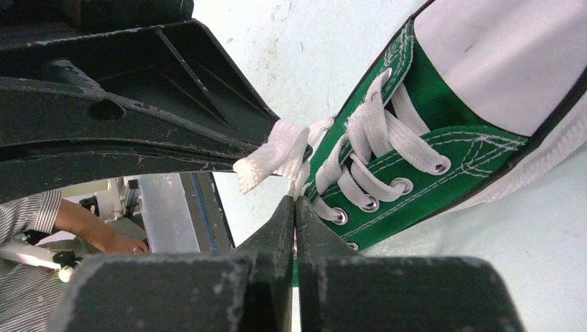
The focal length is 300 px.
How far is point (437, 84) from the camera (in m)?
0.12
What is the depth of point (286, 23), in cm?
25.6
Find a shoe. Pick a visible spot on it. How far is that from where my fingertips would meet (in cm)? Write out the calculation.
Where the fingertips would meet: at (294, 202), depth ≈ 14.9 cm
Shoe: at (439, 141), depth ≈ 11.4 cm
Forward = object depth − fingertip depth = 11.4 − 14.9 = -3.5 cm
Right of the fingertips ≈ 5.6 cm
Down from the fingertips ≈ -2.8 cm
Total distance = √(forward² + right² + down²) = √((-3.5)² + 5.6² + (-2.8)²) = 7.2 cm
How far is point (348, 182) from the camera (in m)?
0.14
